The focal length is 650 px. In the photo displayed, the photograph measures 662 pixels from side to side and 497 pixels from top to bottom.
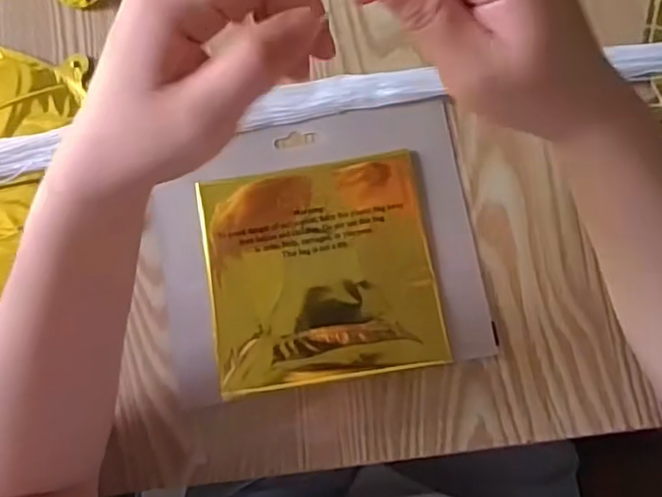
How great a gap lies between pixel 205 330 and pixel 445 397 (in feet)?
0.500

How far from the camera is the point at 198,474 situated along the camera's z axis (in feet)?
1.315

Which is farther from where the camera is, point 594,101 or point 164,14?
point 594,101

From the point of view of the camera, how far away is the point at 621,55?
426mm

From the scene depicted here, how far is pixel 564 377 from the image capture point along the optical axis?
1.363 feet

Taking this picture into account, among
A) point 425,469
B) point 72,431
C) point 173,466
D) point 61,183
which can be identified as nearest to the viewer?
point 61,183

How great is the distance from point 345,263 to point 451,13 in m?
0.210

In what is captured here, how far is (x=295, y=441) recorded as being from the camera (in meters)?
0.407

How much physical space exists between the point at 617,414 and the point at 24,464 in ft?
1.095

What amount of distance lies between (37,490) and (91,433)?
37mm

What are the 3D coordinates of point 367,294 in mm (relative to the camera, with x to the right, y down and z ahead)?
(22, 27, 410)

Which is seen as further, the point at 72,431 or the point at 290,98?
the point at 290,98

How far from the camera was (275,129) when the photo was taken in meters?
0.415

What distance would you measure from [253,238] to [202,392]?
98 millimetres

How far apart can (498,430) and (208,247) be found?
0.208m

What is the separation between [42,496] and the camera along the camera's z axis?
32.4 cm

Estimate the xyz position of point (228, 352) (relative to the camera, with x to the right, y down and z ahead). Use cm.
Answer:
(-6.4, 6.3, 40.4)

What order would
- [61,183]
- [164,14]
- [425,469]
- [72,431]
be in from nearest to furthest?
[164,14]
[61,183]
[72,431]
[425,469]

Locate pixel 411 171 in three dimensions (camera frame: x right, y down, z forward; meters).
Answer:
(0.050, -0.050, 0.414)

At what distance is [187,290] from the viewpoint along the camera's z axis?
405 millimetres

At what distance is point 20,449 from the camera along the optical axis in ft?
0.987

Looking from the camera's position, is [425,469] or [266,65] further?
[425,469]

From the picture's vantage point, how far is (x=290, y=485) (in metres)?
0.559
